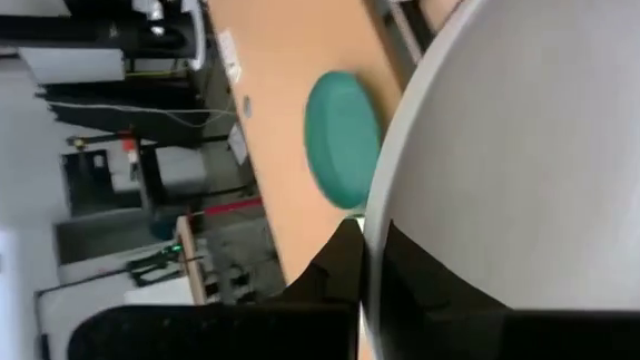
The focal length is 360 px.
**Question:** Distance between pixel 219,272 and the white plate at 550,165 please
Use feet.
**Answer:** around 10.6 feet

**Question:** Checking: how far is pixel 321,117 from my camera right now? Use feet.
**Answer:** around 2.4 feet

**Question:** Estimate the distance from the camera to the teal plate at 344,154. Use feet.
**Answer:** around 2.3 feet

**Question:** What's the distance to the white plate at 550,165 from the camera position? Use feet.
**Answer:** around 0.4 feet

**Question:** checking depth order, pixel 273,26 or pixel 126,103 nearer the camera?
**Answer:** pixel 273,26

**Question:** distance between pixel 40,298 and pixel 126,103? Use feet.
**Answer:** around 6.4 feet

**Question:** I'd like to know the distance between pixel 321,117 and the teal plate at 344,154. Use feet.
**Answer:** around 0.3 feet

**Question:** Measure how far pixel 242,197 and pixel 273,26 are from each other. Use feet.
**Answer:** around 8.0 feet

